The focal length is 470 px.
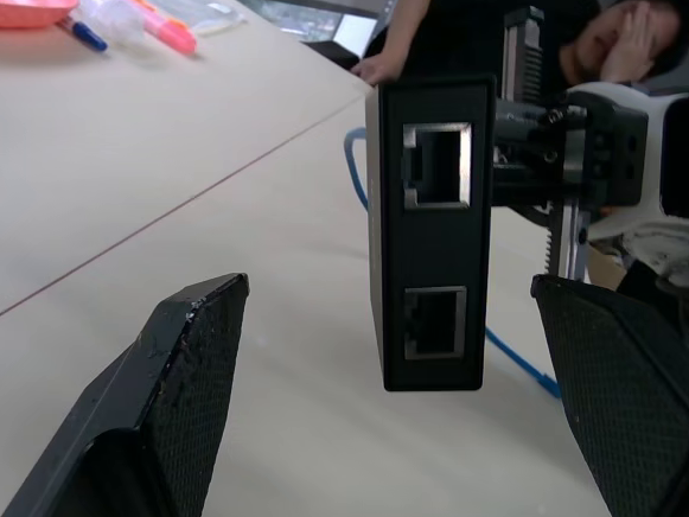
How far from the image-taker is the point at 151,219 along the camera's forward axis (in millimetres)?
279

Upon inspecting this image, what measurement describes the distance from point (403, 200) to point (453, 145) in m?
0.01

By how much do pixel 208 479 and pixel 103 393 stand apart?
0.03 m

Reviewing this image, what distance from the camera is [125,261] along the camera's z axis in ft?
0.81

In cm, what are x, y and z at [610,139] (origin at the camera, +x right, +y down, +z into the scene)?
(8.6, -3.9, 14.9)

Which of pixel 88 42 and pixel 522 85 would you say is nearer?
pixel 522 85

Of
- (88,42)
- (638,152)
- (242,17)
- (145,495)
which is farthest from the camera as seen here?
(242,17)

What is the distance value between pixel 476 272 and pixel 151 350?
6.0cm

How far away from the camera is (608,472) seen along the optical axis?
0.240 ft

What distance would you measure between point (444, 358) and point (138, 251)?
20.9 cm

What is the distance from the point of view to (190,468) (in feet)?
0.23

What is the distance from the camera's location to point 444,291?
9.2 cm

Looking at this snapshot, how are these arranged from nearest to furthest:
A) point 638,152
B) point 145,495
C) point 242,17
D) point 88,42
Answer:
point 145,495, point 638,152, point 88,42, point 242,17

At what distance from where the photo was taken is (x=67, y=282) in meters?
0.22

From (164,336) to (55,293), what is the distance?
7.02 inches

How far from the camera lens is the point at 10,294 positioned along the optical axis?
0.660 feet

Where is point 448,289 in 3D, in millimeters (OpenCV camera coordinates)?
(21, 6, 92)

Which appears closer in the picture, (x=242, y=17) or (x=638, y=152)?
(x=638, y=152)

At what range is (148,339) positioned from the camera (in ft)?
0.23

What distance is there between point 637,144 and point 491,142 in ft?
0.31

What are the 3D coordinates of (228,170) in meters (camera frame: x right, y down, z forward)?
(-0.088, -0.067, 0.355)

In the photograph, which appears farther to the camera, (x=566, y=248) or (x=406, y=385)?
(x=566, y=248)

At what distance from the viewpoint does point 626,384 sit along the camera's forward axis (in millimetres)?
68
